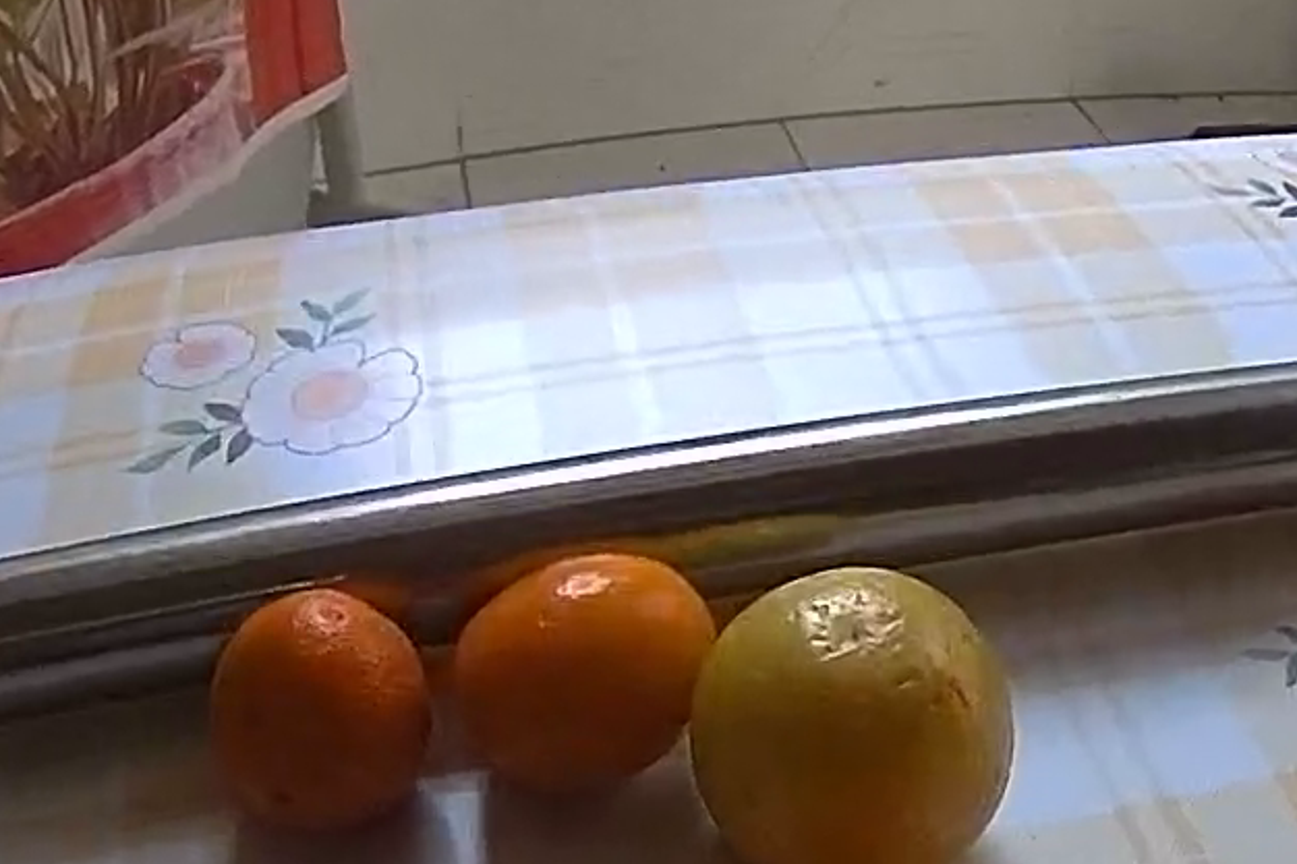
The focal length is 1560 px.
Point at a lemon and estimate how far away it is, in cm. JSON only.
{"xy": [852, 730], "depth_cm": 20.9}
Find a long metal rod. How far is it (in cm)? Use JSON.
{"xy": [908, 487], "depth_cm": 26.6}
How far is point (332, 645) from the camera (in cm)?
21.9
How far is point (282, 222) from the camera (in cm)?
106.9
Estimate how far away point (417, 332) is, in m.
0.332
